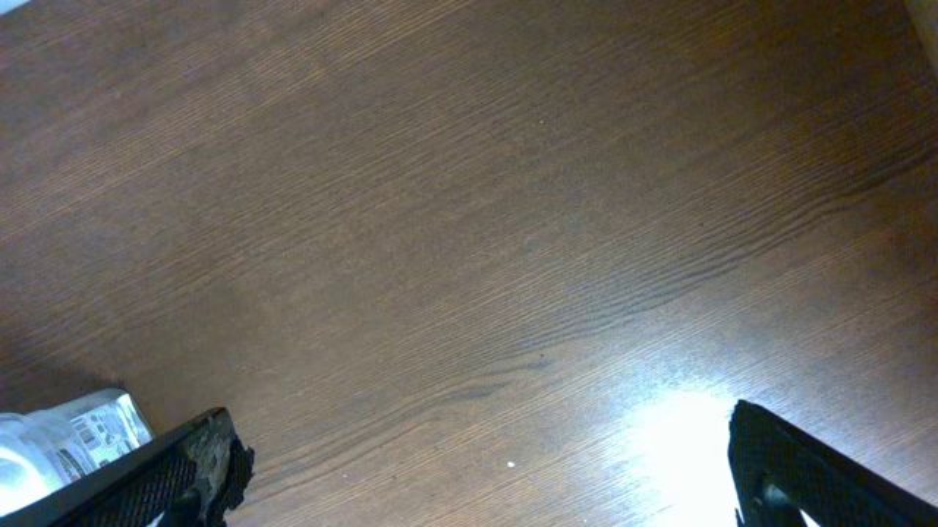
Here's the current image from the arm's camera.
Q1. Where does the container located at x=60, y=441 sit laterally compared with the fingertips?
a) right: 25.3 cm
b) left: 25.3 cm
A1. b

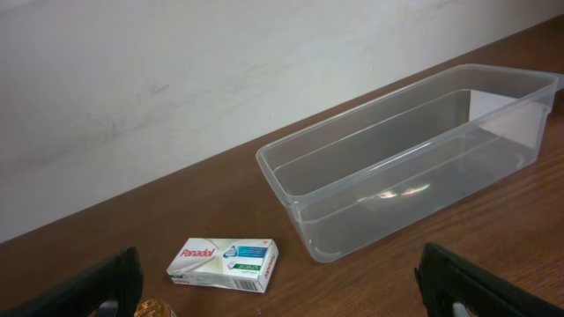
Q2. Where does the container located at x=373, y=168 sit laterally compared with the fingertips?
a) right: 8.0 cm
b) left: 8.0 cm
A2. a

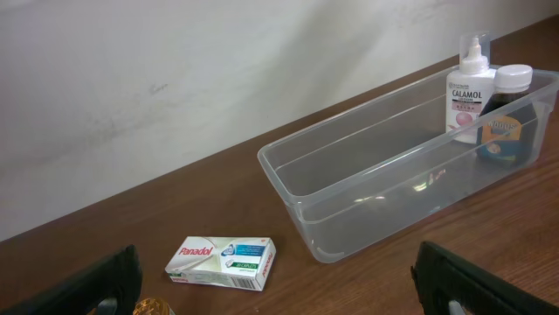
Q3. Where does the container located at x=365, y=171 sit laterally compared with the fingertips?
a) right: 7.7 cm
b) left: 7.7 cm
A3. a

